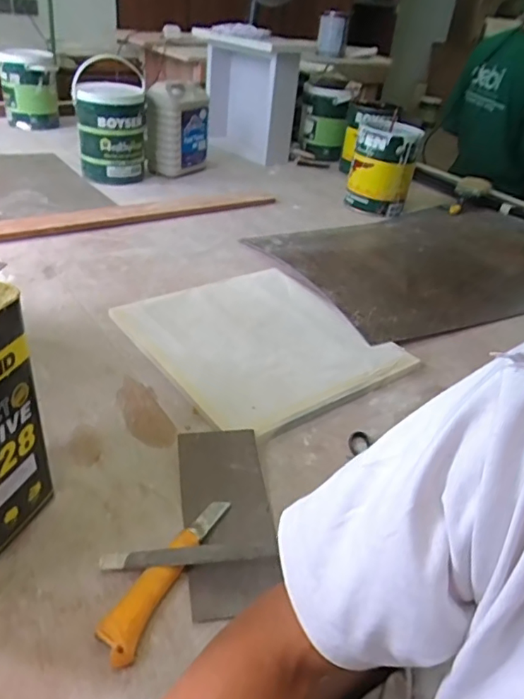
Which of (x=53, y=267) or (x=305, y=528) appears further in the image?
(x=53, y=267)

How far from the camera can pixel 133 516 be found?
0.55 metres

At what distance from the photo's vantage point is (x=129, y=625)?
0.45 metres

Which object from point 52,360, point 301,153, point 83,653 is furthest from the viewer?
point 301,153

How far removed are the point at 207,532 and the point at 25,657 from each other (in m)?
0.19

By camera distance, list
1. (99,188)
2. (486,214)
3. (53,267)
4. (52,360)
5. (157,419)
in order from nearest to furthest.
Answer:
(157,419), (52,360), (53,267), (99,188), (486,214)

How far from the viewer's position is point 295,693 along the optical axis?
334 millimetres

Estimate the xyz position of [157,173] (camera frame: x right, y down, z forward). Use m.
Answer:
(-0.296, -0.498, 1.503)

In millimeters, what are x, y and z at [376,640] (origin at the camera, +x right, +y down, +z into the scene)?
(61, 155, 284)

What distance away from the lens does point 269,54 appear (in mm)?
1514

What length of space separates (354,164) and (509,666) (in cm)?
130.6

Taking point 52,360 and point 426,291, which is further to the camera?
point 426,291

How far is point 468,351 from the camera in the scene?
901mm

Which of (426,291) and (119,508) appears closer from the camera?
(119,508)

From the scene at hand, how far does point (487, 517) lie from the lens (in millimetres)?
225

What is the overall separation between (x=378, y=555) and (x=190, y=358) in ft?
1.71

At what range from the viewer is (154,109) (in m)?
1.43

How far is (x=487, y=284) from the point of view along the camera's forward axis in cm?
112.7

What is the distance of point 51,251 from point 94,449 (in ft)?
1.82

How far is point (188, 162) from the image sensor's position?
1.50m

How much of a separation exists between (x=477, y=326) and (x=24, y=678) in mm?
857

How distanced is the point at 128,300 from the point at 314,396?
15.20 inches

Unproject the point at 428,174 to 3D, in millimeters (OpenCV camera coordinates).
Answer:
(546, -573, 1746)
